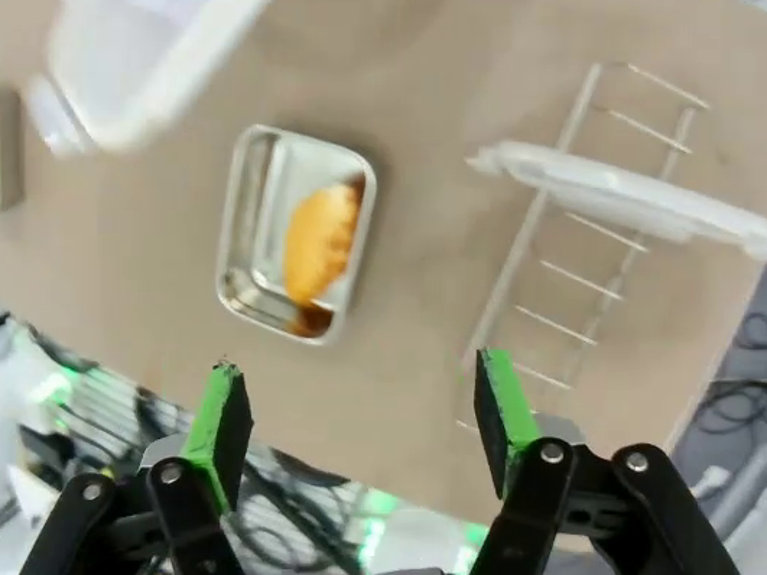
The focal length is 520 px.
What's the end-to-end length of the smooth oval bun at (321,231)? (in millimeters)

About 113 millimeters.

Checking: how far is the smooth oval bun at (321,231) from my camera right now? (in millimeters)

It's about 453 millimeters away.

